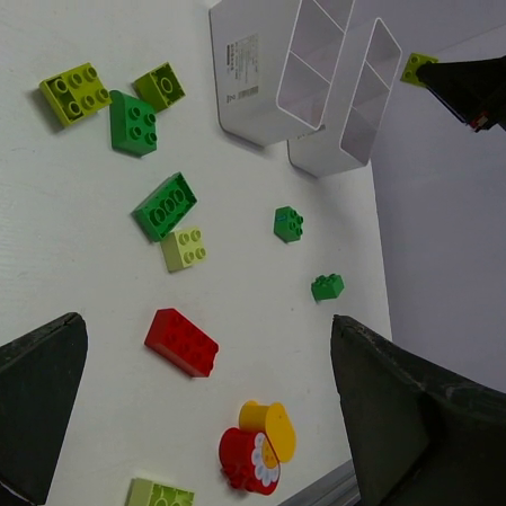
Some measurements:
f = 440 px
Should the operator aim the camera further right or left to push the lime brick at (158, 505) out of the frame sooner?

Right

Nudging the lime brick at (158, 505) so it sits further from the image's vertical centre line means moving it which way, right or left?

Left

